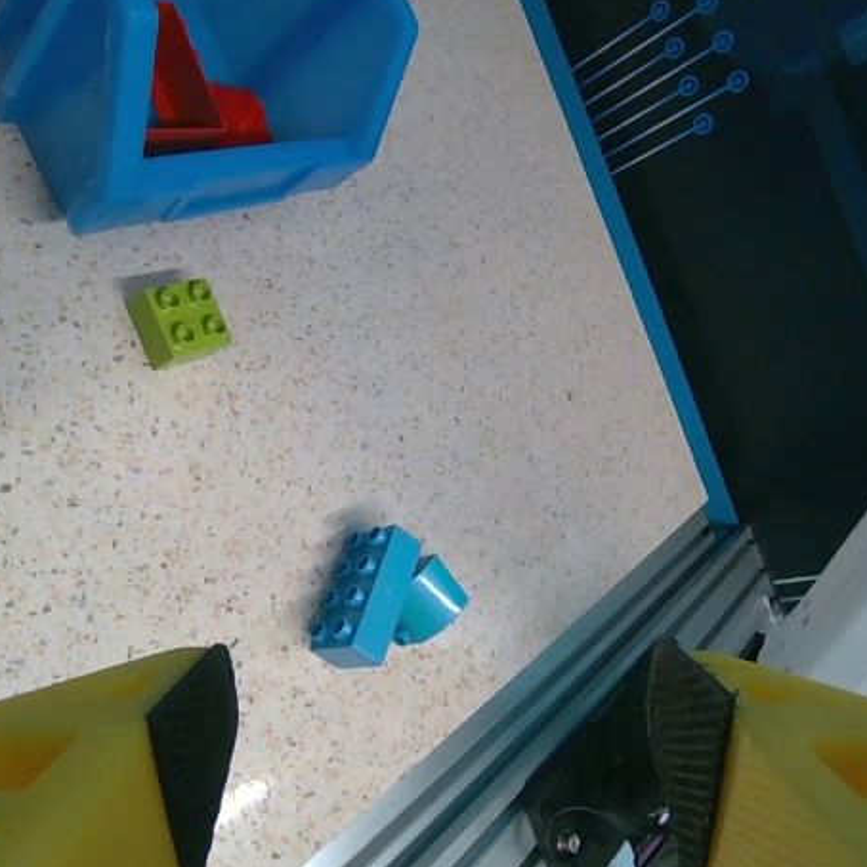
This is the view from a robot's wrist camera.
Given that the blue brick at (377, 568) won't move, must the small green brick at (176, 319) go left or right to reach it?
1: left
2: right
2: right
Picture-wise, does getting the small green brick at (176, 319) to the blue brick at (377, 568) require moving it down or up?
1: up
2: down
2: down
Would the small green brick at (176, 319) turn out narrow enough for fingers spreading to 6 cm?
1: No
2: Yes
2: Yes
